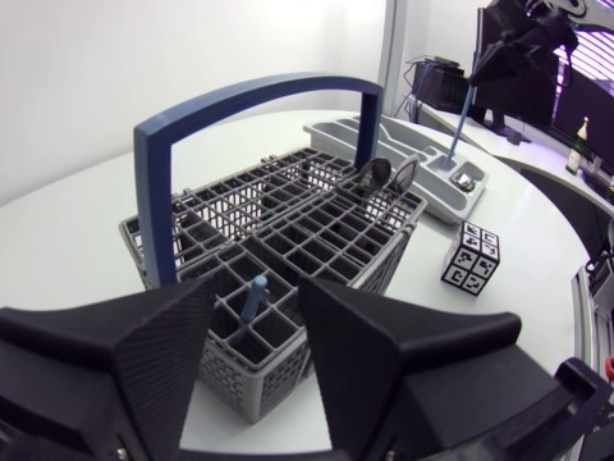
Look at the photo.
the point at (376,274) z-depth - 0.20 meters
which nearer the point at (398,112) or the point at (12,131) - The point at (12,131)
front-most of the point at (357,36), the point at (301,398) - The point at (301,398)
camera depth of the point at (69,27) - 0.29 meters
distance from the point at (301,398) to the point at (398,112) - 1.58 meters
